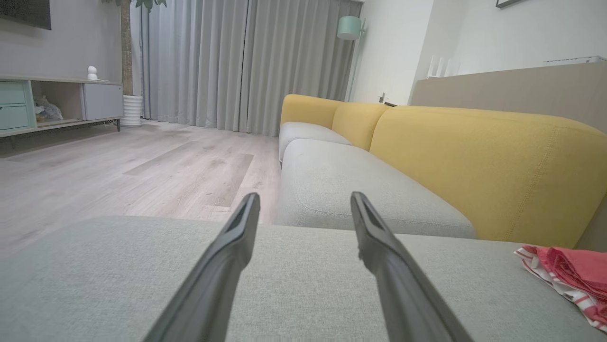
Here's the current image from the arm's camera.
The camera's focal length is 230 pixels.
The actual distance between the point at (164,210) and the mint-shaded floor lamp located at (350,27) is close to 287.5cm.
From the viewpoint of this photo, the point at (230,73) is 328.7cm away.
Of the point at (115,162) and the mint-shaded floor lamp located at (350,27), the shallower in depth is the point at (115,162).
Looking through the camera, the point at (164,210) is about 108.9cm away.
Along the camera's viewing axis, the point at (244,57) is 324.0cm out.
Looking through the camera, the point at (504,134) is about 69.1cm away.
